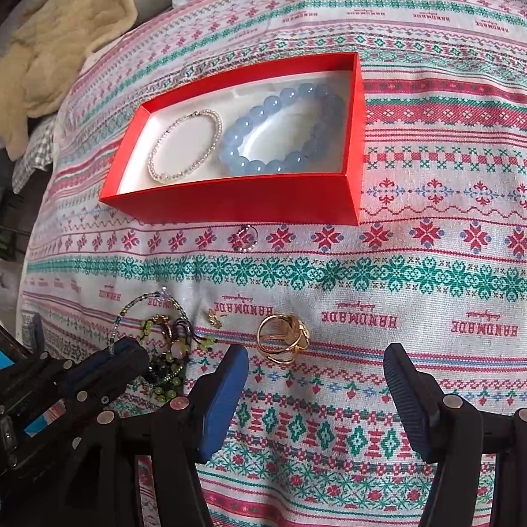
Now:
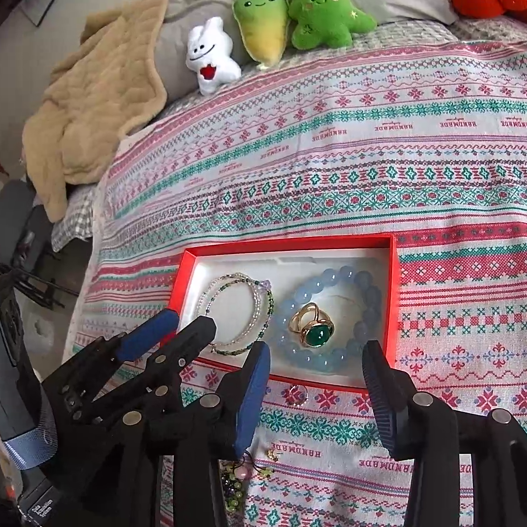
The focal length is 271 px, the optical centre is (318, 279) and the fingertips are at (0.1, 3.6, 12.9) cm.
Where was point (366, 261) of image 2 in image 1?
[328, 79]
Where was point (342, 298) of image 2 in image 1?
[300, 115]
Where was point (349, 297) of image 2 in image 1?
[307, 112]
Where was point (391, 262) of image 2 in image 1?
[354, 81]
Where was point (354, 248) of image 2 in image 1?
[316, 71]
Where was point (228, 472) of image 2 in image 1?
[163, 352]
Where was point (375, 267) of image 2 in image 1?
[337, 82]
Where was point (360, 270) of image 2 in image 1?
[321, 83]
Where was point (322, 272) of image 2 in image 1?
[280, 91]
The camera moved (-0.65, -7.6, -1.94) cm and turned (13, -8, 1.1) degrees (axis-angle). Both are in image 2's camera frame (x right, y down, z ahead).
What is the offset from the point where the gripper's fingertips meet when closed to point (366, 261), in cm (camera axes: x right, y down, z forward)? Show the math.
Same point in image 1: (328, 79)
Lens distortion: too large to triangulate
Depth by eye ≈ 17.1 cm
Right of the camera = (x − centre x) × depth ÷ focal length = (366 − 318) × 17.1 ÷ 271 = 3.0 cm
Down from the camera = (y − centre y) × depth ÷ focal length = (261 − 279) × 17.1 ÷ 271 = -1.1 cm
From the fingertips = (right, down, depth) − fingertips = (3.0, -1.1, 17.1) − (0.1, 3.6, 12.9) = (2.9, -4.7, 4.2) cm
Is that point where the fingertips would close? no
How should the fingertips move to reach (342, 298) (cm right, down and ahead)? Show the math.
Same point in image 1: (300, 115)
Lens distortion: too large to triangulate
Depth by eye ≈ 17.2 cm
Right of the camera = (x − centre x) × depth ÷ focal length = (342 − 318) × 17.2 ÷ 271 = 1.5 cm
Down from the camera = (y − centre y) × depth ÷ focal length = (298 − 279) × 17.2 ÷ 271 = 1.2 cm
From the fingertips = (right, down, depth) − fingertips = (1.5, 1.2, 17.2) − (0.1, 3.6, 12.9) = (1.4, -2.4, 4.3) cm
Is that point where the fingertips would close? no
